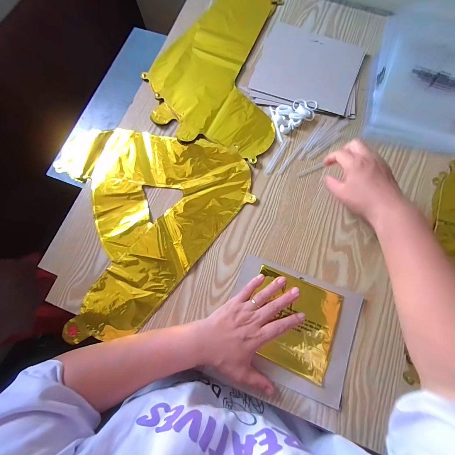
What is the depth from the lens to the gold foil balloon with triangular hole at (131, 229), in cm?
40.4
